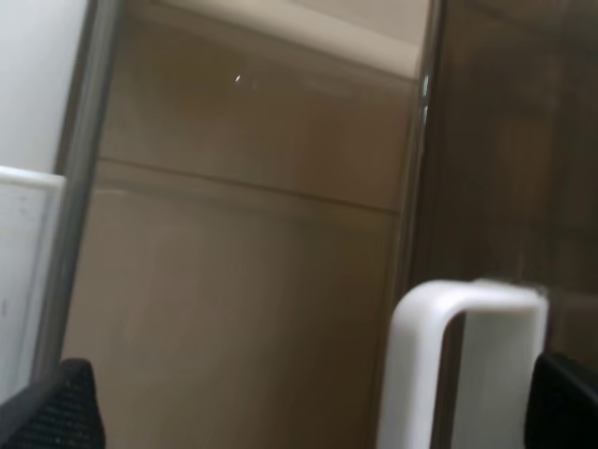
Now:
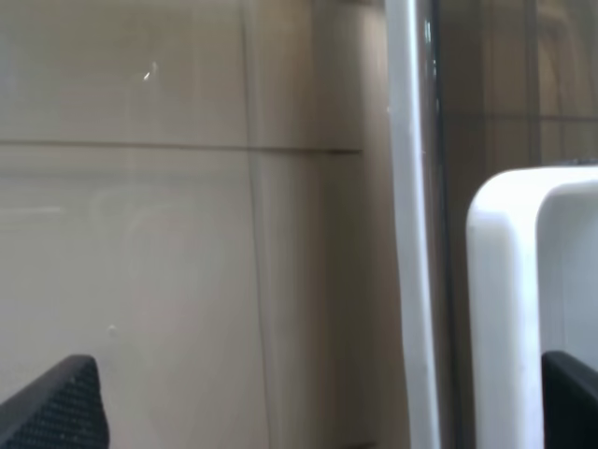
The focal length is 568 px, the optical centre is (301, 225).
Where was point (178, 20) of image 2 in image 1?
[374, 93]
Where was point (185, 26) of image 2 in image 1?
[378, 98]
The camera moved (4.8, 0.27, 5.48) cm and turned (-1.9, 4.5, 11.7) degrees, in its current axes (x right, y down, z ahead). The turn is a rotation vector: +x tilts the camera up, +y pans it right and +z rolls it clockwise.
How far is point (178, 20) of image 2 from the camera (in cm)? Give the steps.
Match in image 1: (374, 93)
Lens distortion: small
Without the rotation = (374, 93) rotated by (1.9, -4.5, -11.7) degrees = (300, 66)
Parallax in x = 300 - 178 = 122 px
Pixels from centre = 300 - 301 = -1 px
Depth = (focal length · move right - pixels from centre · move ahead) / parallax = (568 · 4.8 - (-1) · 5.48) / 122 = (2726.4 - (-5.48)) / 122 = 2731.88 / 122 = 22.4 cm
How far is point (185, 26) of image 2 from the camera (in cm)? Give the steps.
Match in image 1: (378, 98)
Lens distortion: small
Without the rotation = (378, 98) rotated by (1.9, -4.5, -11.7) degrees = (304, 70)
Parallax in x = 304 - 185 = 119 px
Pixels from centre = 304 - 301 = 3 px
Depth = (focal length · move right - pixels from centre · move ahead) / parallax = (568 · 4.8 - 3 · 5.48) / 119 = (2726.4 - 16.44) / 119 = 2709.96 / 119 = 22.8 cm
